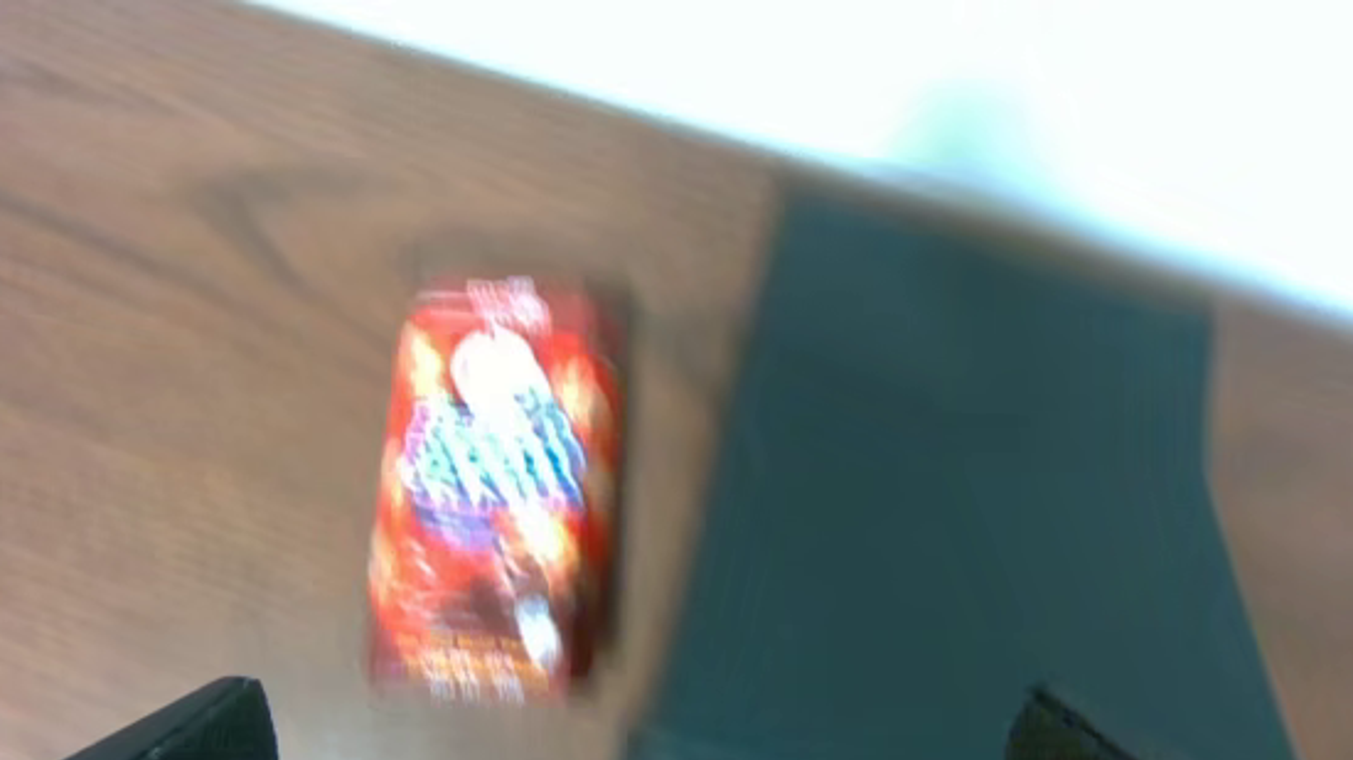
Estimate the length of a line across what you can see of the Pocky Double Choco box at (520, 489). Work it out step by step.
Real size ≈ 8.1 cm
Edge pixels: (383, 476), (613, 499)
Size in pixels = √((613 − 383)² + (499 − 476)²) = 231 px
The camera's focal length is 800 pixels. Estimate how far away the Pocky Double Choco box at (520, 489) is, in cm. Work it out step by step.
Distance = focal length × real size ÷ size in pixels = 800 × 8.1 ÷ 231 = 28.1 cm
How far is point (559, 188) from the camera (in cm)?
35.2
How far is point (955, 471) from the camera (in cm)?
32.3
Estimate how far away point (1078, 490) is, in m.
0.33
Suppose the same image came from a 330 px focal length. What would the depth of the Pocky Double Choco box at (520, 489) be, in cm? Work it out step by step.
Distance = focal length × real size ÷ size in pixels = 330 × 8.1 ÷ 231 = 11.6 cm
